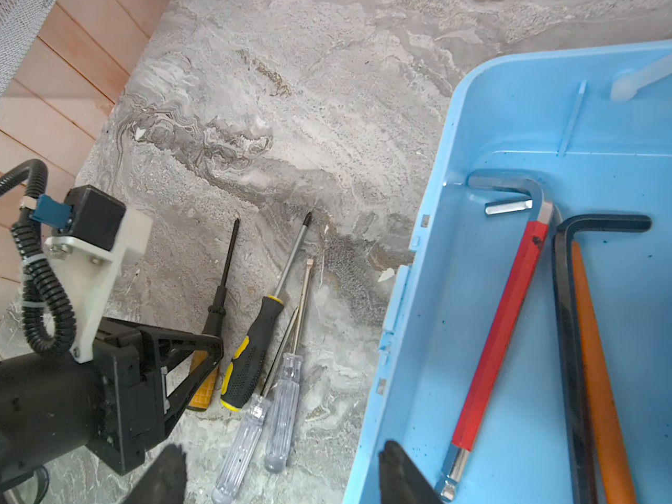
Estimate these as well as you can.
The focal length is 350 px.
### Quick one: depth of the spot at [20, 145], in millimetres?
452 mm

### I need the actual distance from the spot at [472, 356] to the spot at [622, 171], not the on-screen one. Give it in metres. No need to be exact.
0.13 m

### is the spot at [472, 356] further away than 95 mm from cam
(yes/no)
Yes

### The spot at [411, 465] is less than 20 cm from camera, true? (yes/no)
Yes

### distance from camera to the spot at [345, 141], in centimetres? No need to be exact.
32 cm

